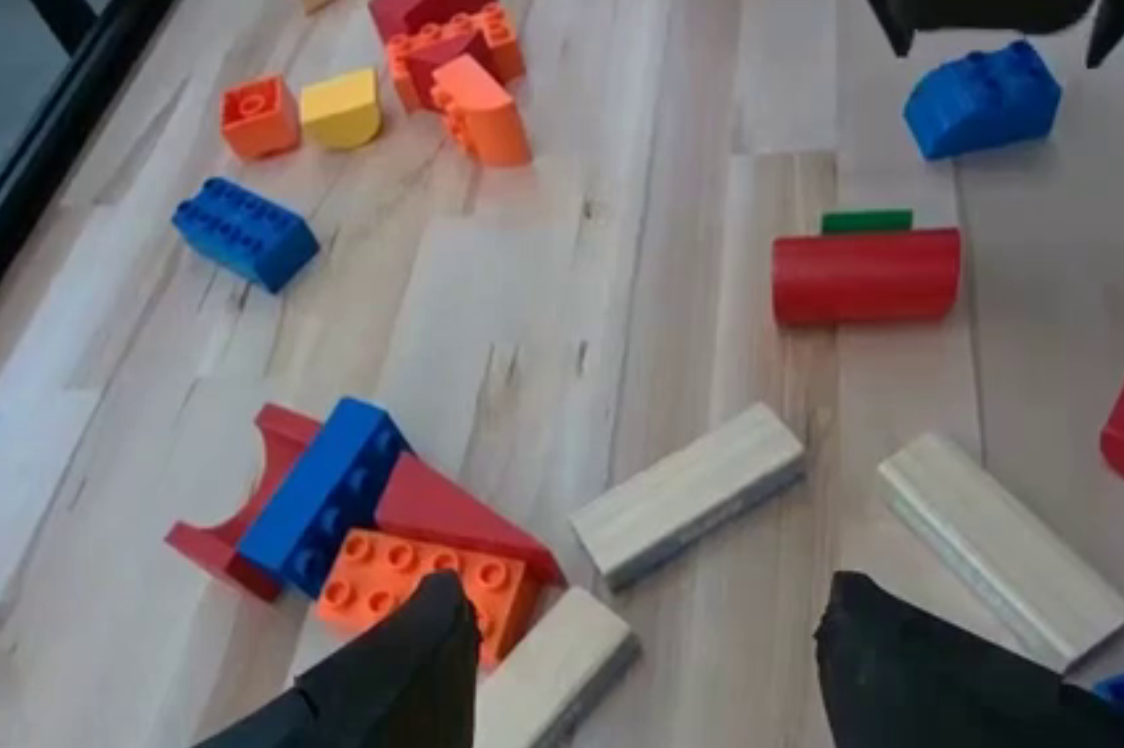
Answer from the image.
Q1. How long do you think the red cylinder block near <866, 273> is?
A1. ~6.0 cm

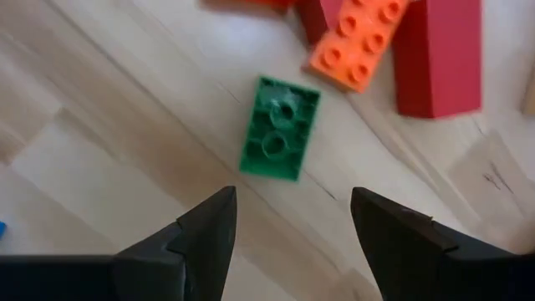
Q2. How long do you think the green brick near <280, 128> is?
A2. ~4.7 cm

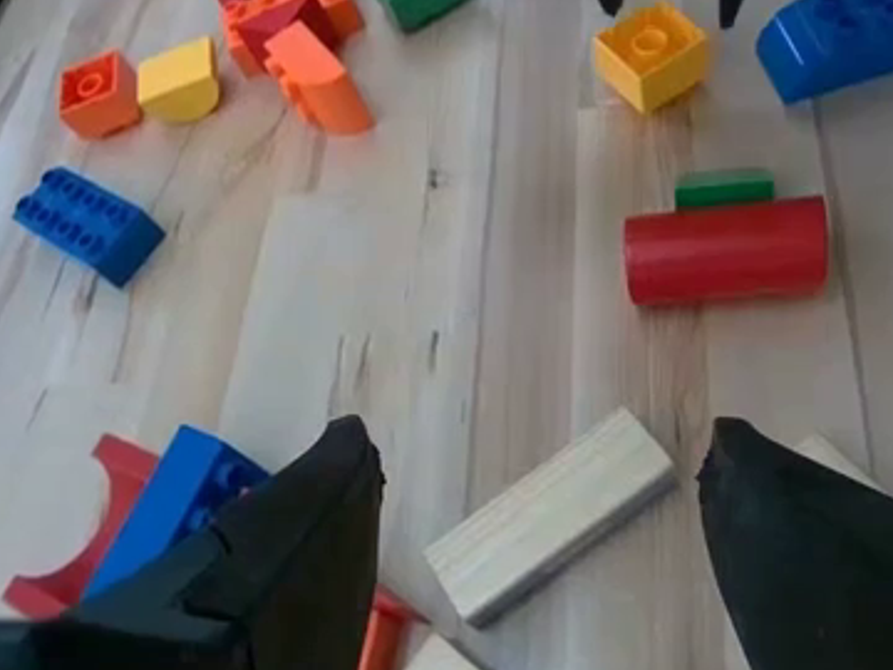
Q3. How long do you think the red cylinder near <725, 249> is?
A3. ~6.2 cm

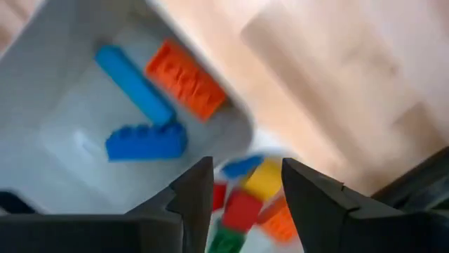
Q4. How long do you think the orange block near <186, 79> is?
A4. ~6.7 cm

